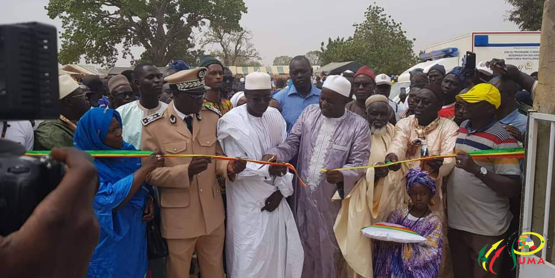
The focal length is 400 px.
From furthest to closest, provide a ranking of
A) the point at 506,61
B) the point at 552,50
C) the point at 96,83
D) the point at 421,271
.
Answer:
the point at 506,61
the point at 96,83
the point at 421,271
the point at 552,50

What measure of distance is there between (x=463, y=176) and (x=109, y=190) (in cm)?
297

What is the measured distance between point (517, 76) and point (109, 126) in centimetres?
398

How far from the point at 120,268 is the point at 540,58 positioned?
3.53 m

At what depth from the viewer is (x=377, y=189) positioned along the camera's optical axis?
12.4ft

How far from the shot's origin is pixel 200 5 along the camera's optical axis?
1272 inches

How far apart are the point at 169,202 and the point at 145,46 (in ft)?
103

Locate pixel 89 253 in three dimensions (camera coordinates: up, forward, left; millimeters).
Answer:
(-452, 1586, 743)

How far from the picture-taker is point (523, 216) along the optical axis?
3064mm

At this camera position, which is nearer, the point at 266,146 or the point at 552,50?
the point at 552,50

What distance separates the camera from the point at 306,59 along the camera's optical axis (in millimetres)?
5414

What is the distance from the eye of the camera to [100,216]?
2963 mm

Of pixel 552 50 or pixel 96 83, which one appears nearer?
pixel 552 50

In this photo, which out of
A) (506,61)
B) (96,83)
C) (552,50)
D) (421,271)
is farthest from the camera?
(506,61)

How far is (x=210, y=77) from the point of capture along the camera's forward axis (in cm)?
466

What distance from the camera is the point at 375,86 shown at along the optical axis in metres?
5.70

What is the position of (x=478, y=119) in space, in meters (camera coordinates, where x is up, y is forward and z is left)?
(0.18, 3.58, -1.79)

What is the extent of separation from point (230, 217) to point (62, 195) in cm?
242

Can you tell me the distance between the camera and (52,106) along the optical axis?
1316 mm

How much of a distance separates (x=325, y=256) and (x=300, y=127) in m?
1.26

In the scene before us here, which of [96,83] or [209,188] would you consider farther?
[96,83]

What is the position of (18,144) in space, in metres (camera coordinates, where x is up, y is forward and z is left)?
(-0.02, 1.43, 0.92)

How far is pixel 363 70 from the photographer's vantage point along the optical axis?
564cm
